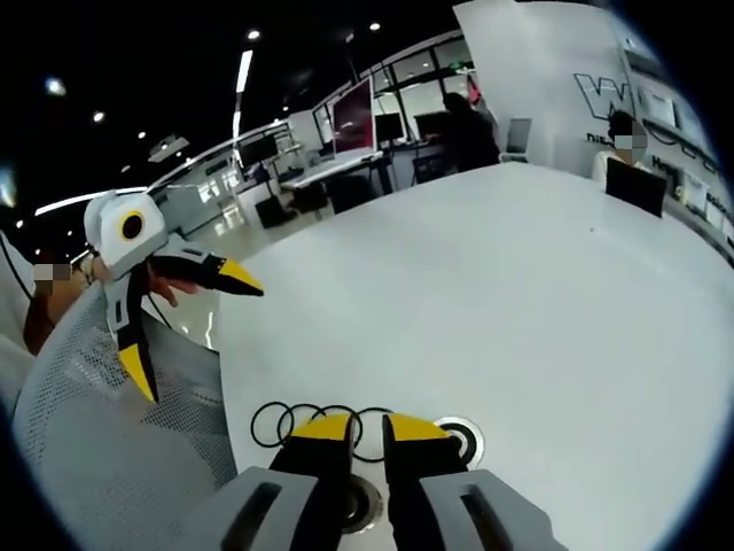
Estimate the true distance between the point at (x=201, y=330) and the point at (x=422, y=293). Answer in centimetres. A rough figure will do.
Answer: 227 centimetres
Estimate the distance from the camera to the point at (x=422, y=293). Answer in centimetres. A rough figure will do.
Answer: 26 centimetres
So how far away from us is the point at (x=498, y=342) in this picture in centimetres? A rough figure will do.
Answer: 19 centimetres
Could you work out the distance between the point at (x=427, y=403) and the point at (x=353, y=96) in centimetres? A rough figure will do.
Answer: 80 centimetres
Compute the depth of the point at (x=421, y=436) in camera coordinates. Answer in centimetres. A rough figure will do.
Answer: 8 centimetres
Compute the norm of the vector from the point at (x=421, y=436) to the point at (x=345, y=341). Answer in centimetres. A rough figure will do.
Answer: 15 centimetres
